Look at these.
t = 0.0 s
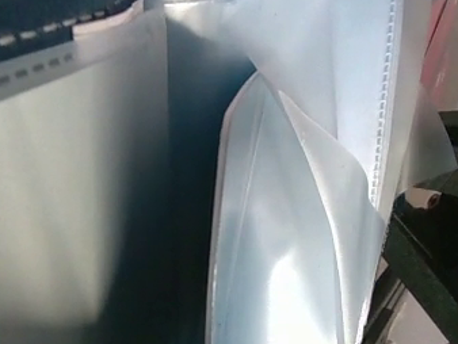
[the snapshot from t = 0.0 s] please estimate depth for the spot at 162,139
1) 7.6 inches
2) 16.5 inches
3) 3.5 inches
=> 3) 3.5 inches
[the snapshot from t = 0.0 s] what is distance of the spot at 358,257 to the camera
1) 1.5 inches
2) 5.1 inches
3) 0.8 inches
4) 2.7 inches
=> 2) 5.1 inches
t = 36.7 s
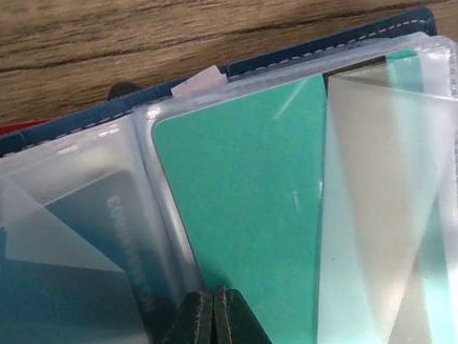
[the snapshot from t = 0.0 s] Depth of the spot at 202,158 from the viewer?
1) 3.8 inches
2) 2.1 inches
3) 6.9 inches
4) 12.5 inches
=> 1) 3.8 inches
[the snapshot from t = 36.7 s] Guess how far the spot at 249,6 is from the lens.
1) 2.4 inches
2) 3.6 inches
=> 2) 3.6 inches
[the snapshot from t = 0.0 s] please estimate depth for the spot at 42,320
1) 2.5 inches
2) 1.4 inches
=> 1) 2.5 inches
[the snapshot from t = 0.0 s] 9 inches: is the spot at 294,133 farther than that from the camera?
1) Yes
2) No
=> 2) No
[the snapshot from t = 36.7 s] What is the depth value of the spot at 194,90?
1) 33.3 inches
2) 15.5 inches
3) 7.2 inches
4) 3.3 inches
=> 4) 3.3 inches
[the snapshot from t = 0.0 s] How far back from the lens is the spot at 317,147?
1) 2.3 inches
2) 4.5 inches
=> 2) 4.5 inches
